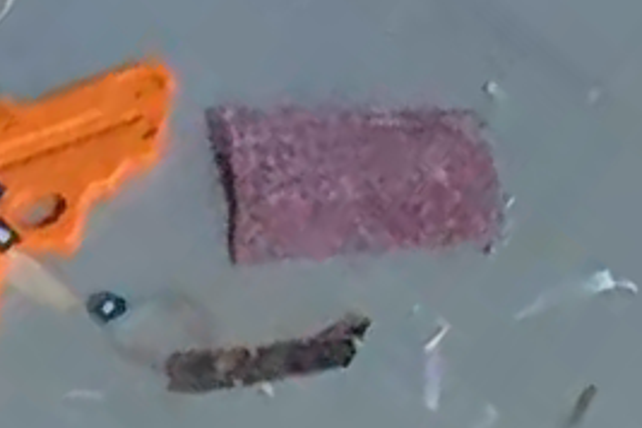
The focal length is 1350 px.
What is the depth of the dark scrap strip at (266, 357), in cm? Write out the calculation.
Edge pixels: (164, 375), (366, 332)
Physical size: about 8.8 cm
Size in pixels = sqrt((366 - 164)^2 + (375 - 332)^2) = 207 px
Distance from the camera = focal length * physical size / size in pixels = 1350 * 8.8 / 207 = 57.4 cm
